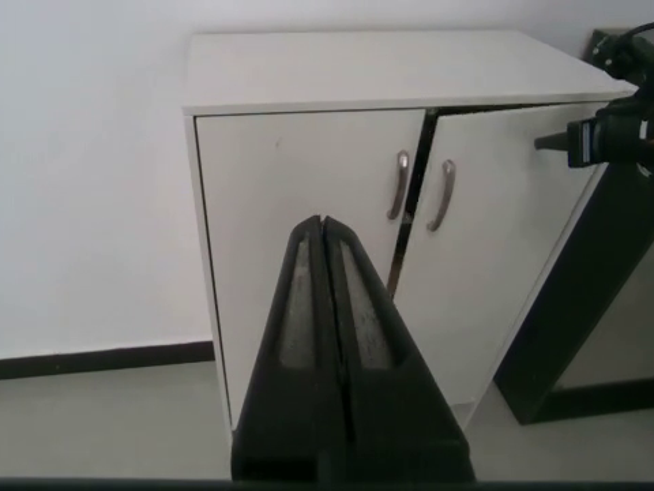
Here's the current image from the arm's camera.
the camera and the cabinet at (288,177) more than 9.4 in apart? (yes/no)

Yes.

the camera and point (329,167) more than 9 in apart? (yes/no)

Yes.

the camera and point (145,349) more than 30 in apart? (yes/no)

Yes.

